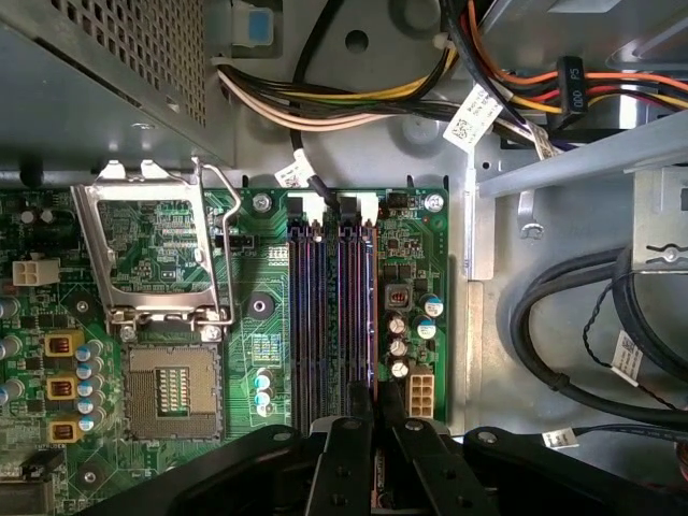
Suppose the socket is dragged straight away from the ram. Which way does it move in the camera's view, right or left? Left
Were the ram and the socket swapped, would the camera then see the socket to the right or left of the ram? Right
